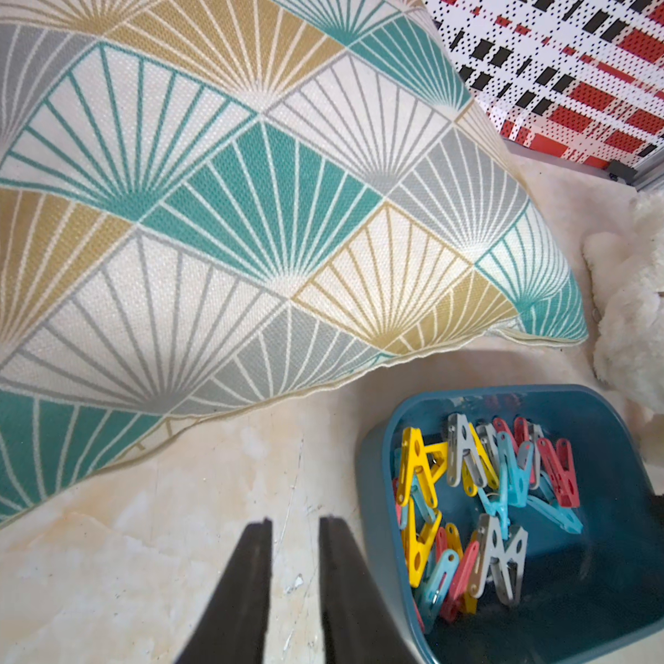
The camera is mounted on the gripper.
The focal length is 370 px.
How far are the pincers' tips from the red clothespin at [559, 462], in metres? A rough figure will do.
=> around 0.36 m
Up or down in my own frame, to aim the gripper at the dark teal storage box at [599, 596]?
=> down
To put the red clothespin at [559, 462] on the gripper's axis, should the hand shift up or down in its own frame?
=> down
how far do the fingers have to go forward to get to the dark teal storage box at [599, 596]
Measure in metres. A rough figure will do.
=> around 0.12 m
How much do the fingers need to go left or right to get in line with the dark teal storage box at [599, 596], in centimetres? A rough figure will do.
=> 25 cm right
